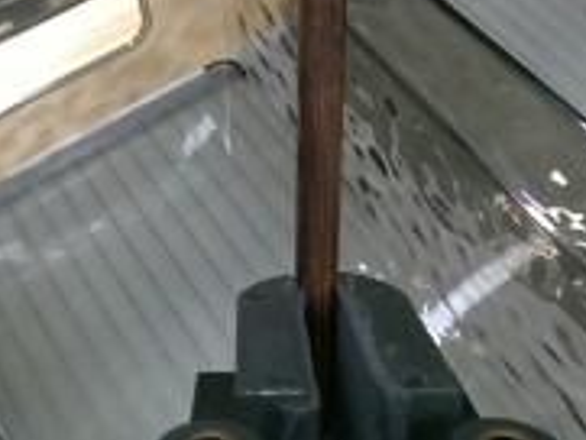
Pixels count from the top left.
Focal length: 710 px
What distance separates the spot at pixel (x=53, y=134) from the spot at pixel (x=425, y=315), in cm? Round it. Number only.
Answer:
16
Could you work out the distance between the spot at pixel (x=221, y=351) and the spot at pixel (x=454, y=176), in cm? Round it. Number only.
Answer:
10
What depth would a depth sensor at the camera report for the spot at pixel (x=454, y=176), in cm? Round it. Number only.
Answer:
20
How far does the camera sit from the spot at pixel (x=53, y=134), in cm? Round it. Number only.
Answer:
27
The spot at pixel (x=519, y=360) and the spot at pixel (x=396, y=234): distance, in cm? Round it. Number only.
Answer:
6
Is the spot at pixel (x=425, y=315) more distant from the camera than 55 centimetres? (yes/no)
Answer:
No
